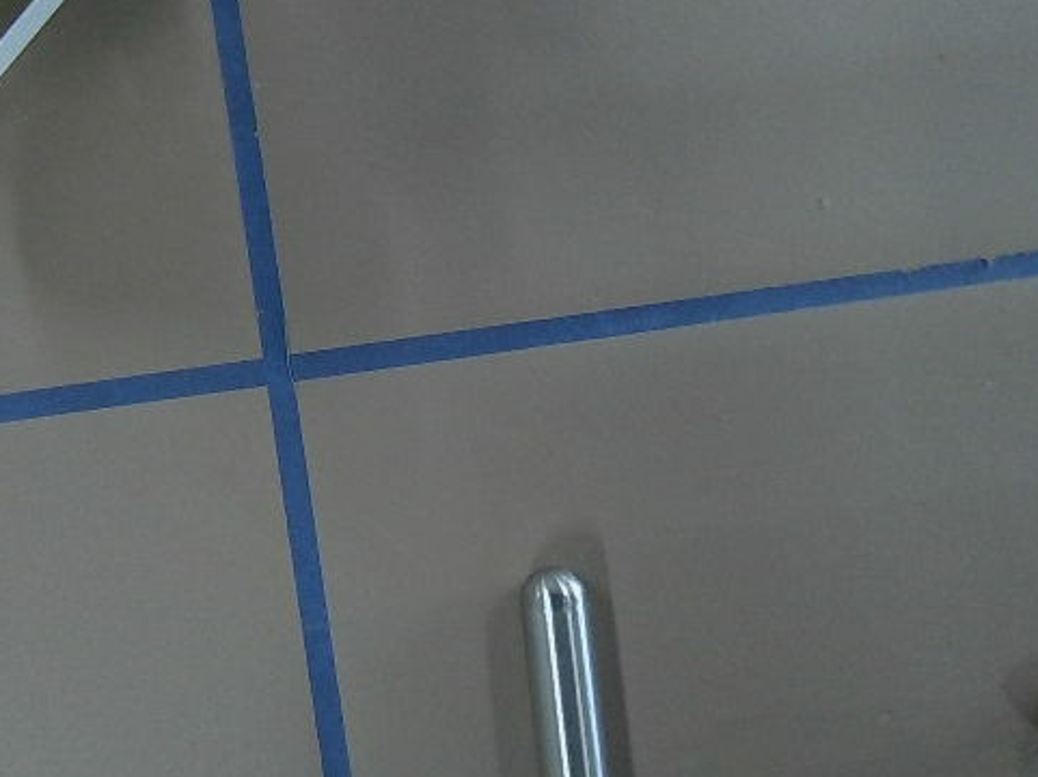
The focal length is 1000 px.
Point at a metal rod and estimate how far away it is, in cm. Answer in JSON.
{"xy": [568, 721], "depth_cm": 35.5}
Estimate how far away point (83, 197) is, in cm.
35.1
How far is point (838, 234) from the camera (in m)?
0.369
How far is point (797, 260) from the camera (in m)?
0.369
